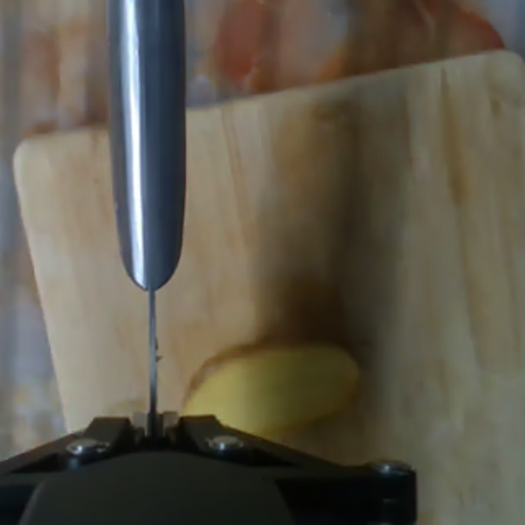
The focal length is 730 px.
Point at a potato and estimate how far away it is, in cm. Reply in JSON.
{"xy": [273, 388], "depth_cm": 33.3}
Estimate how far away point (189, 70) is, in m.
0.347
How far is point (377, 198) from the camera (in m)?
0.339
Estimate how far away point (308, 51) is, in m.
0.347
